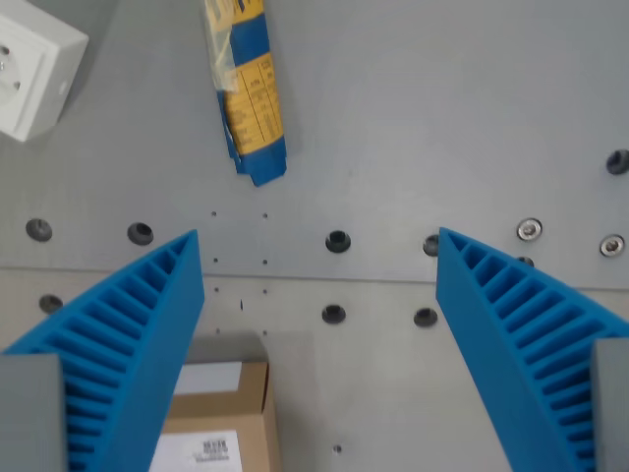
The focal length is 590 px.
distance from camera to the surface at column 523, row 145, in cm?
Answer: 39.6 cm
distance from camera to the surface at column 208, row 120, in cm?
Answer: 38.8 cm
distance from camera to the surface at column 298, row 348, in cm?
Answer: 46.4 cm
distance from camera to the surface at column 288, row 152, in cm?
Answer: 39.7 cm
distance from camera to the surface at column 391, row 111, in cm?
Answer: 38.6 cm
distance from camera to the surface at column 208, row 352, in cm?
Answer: 46.6 cm
